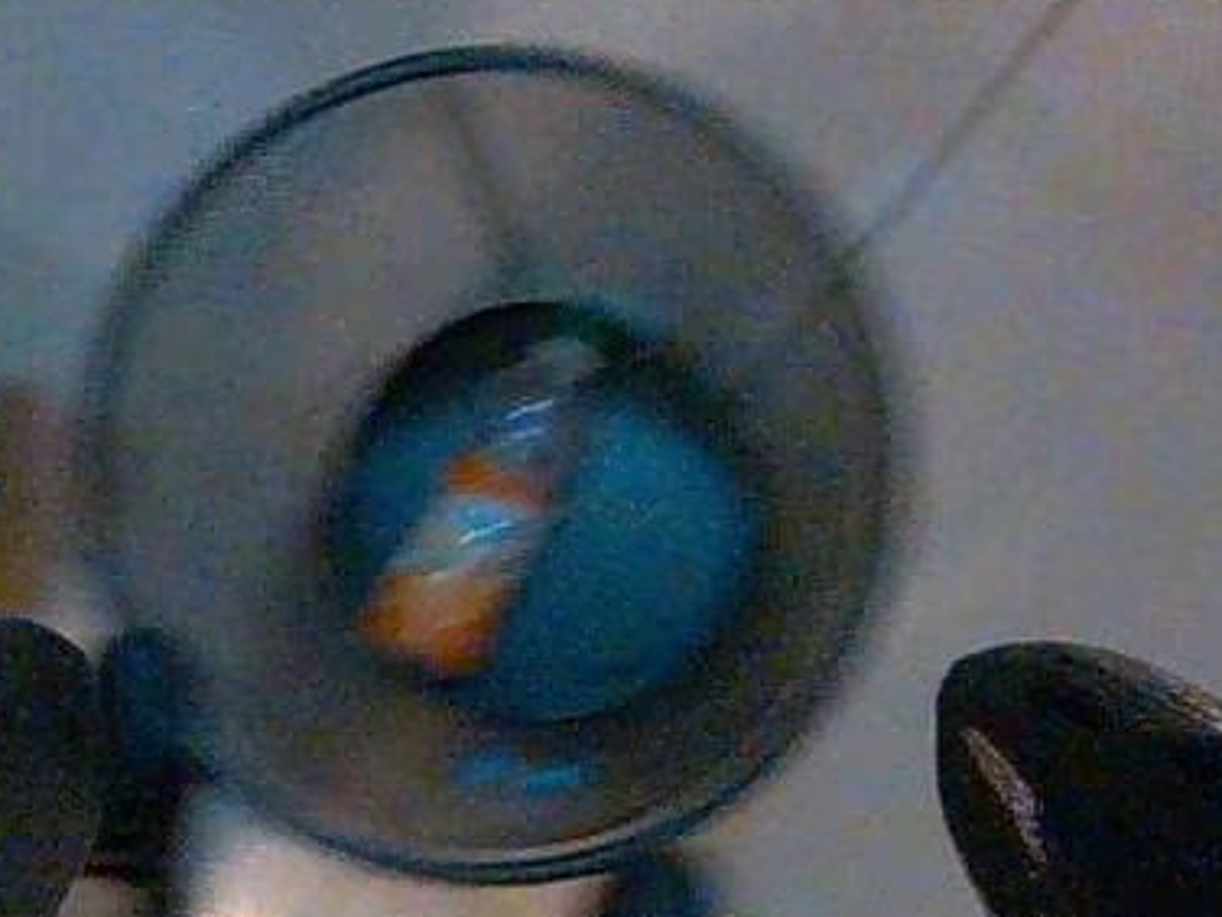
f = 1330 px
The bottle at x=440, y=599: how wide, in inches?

2.1 inches

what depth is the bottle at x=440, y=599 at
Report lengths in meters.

0.614 meters

